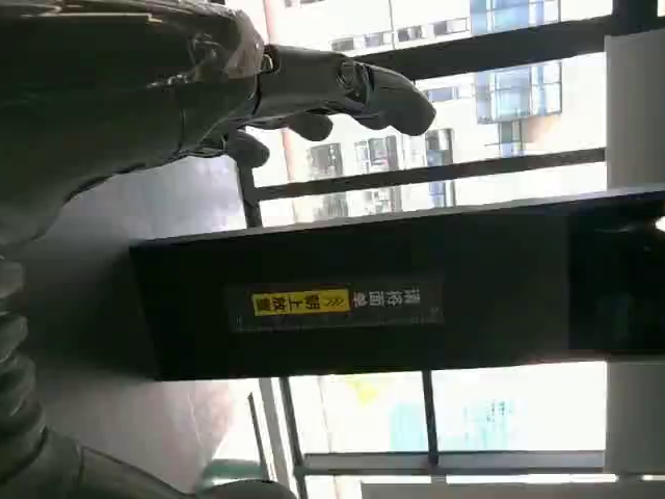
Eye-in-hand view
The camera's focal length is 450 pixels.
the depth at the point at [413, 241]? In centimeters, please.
39.5 centimeters
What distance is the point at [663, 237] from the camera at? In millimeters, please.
360 millimeters
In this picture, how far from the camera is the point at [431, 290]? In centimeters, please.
39.9 centimeters
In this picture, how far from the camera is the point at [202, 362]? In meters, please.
0.447 meters
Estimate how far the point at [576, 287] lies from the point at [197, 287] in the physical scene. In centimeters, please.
34.4 centimeters
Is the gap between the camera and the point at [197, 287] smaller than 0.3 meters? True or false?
False
